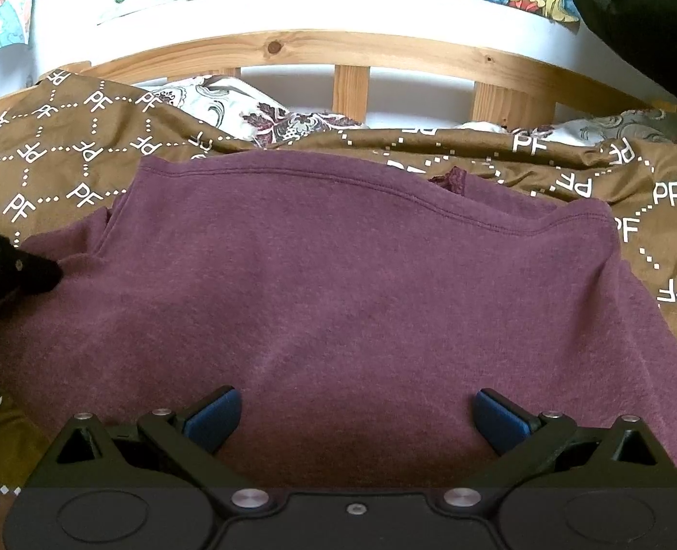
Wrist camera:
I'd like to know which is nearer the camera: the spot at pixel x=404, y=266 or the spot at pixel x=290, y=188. The spot at pixel x=404, y=266.
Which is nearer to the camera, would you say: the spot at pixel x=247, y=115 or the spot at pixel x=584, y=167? The spot at pixel x=584, y=167.
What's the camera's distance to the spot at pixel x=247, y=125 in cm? Around 40.9cm.
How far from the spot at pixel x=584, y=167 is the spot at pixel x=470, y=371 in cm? Around 24.0cm.
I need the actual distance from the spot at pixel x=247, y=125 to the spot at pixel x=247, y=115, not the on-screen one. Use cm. Around 2.0cm.
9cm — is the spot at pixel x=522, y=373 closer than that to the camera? No.
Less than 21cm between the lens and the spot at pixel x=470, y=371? Yes.
